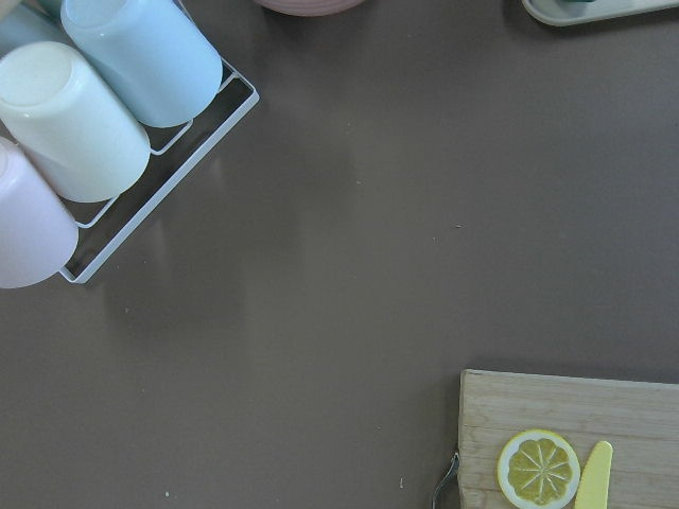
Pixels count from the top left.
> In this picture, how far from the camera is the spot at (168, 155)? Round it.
43 centimetres
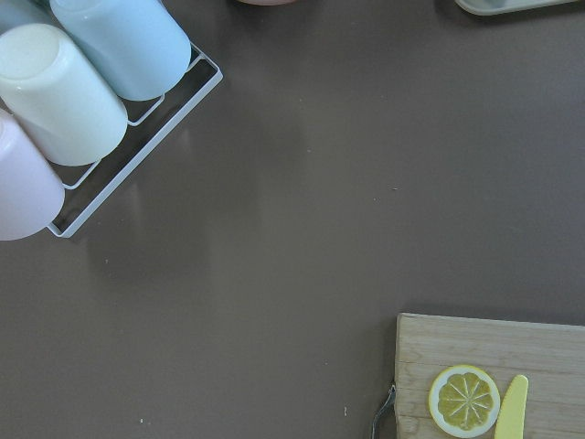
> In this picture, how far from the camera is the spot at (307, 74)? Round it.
42 centimetres
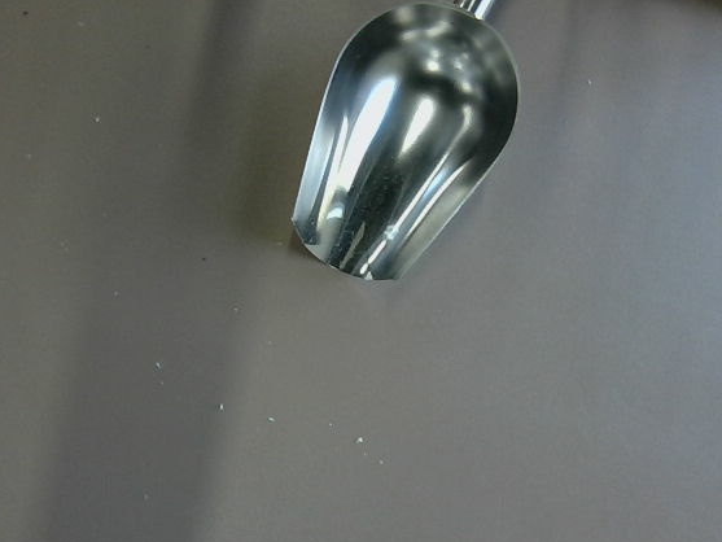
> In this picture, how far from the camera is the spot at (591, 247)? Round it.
35 centimetres
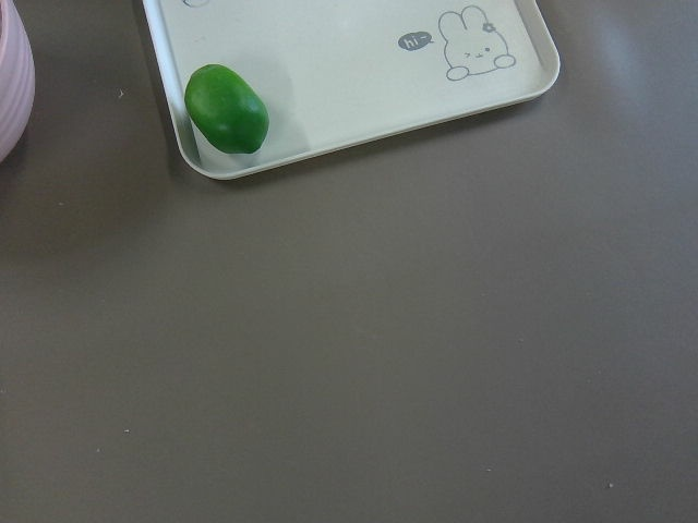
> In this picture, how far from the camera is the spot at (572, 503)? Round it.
34 centimetres
